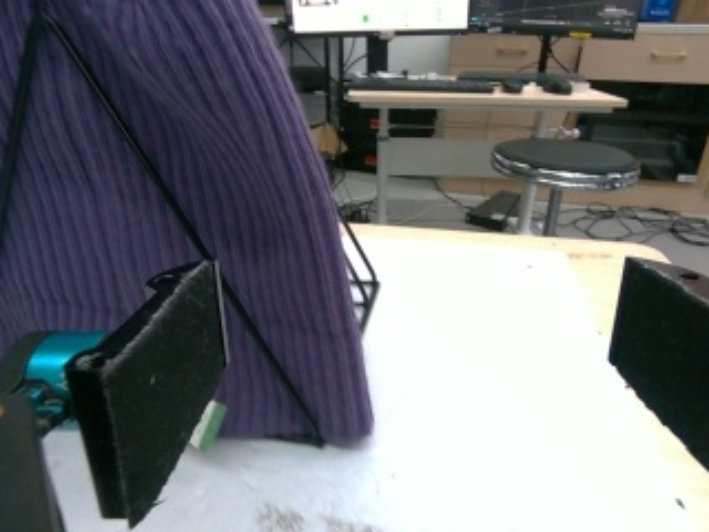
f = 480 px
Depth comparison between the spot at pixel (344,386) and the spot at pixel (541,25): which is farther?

Probably the spot at pixel (541,25).

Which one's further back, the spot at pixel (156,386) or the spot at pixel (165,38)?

I think the spot at pixel (165,38).

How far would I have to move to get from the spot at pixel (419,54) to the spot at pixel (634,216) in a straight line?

It's about 144 cm.

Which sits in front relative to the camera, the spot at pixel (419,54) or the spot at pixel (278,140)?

The spot at pixel (278,140) is closest.

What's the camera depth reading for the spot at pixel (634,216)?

Around 228 cm.

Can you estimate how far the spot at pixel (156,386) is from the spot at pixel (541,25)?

Best guess: 182 cm.

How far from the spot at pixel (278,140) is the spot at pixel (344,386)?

~11 cm

